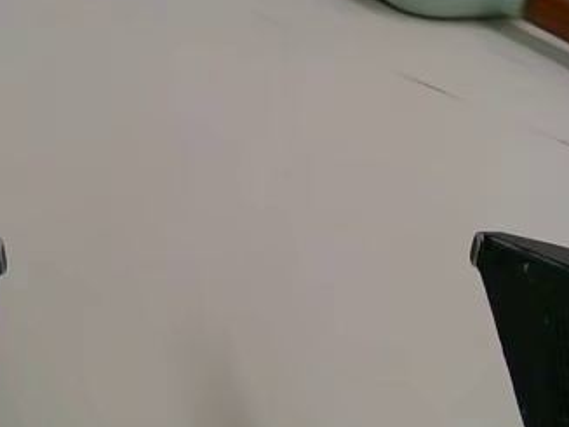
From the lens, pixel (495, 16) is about 533 mm away.
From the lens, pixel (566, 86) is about 434 mm away.
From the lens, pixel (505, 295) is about 97 mm away.
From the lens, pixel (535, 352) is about 88 mm away.
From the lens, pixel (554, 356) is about 84 mm away.
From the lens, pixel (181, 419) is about 184 mm away.
